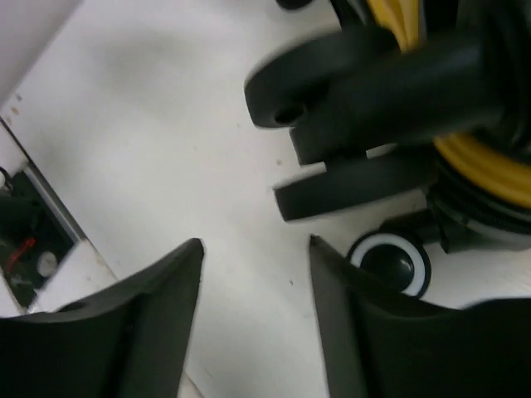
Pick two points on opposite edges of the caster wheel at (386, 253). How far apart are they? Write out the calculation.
True size ≈ 5.1 cm
Opposite edges: (360, 238), (429, 279)
Size in pixels = √((429 - 360)² + (279 - 238)²) = 80 px
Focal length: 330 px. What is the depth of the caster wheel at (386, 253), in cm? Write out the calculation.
Distance from the camera = focal length × true size / size in pixels = 330 × 5.1 / 80 = 21.0 cm
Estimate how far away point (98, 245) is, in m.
0.387
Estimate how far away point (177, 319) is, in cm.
11.0
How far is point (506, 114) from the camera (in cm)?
7.4
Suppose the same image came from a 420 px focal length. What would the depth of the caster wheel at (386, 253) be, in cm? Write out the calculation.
Distance from the camera = focal length × true size / size in pixels = 420 × 5.1 / 80 = 26.8 cm
